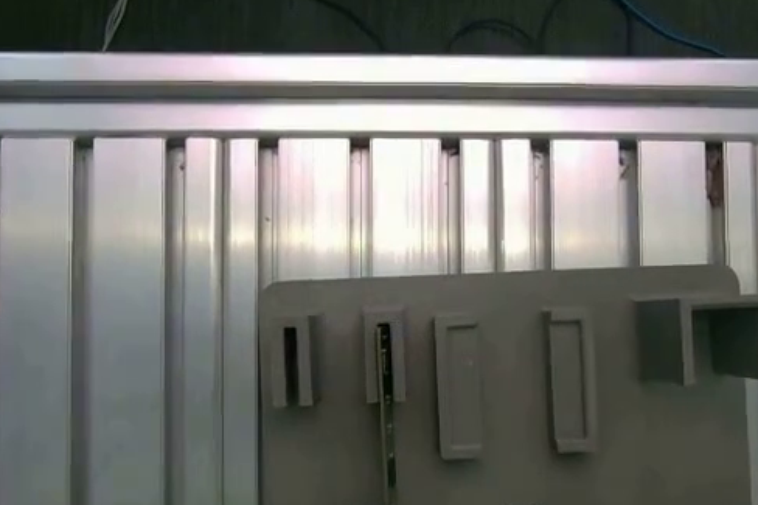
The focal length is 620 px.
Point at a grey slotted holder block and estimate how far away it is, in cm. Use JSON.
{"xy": [668, 462], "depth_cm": 26.2}
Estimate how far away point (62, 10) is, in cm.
108.9
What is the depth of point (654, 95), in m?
0.28
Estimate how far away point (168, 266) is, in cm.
26.7
